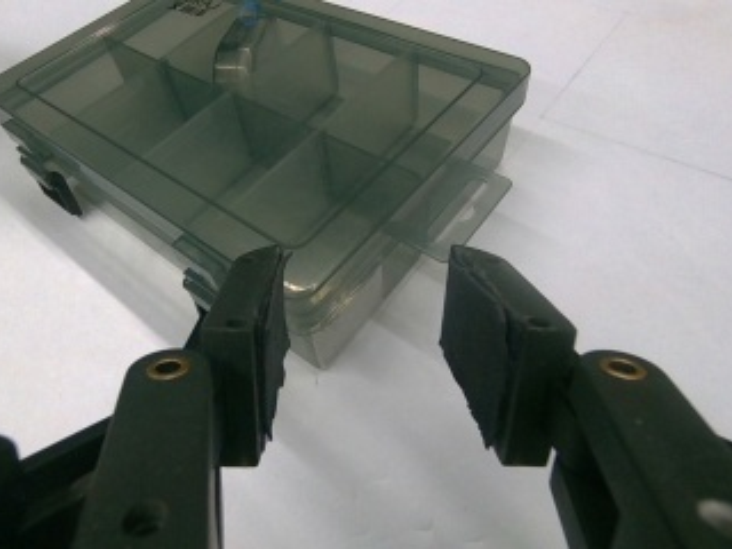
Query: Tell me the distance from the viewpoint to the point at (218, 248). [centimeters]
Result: Roughly 14.5 cm from the viewpoint.
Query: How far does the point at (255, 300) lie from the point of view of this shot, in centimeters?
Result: Somewhere near 8.0 cm.
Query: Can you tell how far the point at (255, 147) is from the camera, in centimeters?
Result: Its depth is about 21.8 cm.
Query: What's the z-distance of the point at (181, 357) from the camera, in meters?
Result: Around 0.071 m.
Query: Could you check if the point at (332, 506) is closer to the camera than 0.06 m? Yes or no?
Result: No
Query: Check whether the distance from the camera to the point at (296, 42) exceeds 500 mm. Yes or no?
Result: No
